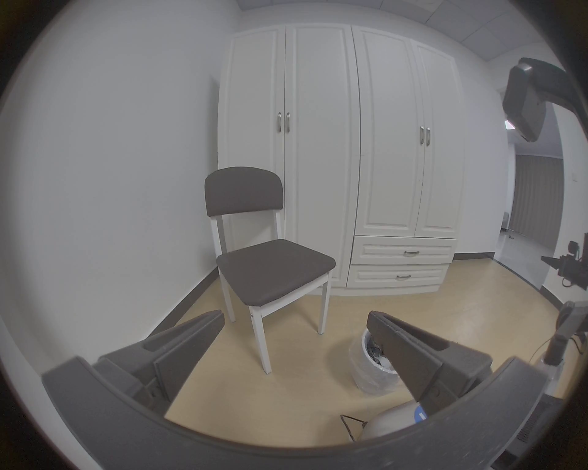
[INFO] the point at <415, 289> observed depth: 95 centimeters
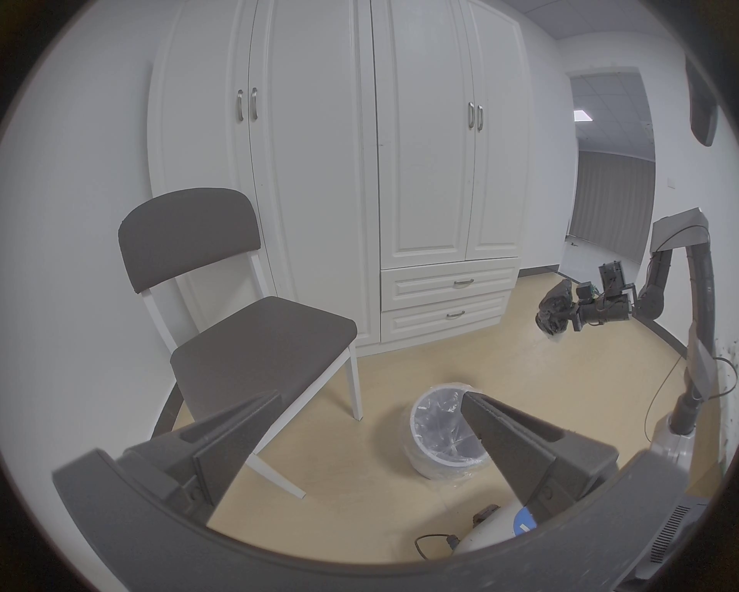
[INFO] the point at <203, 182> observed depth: 47 centimeters
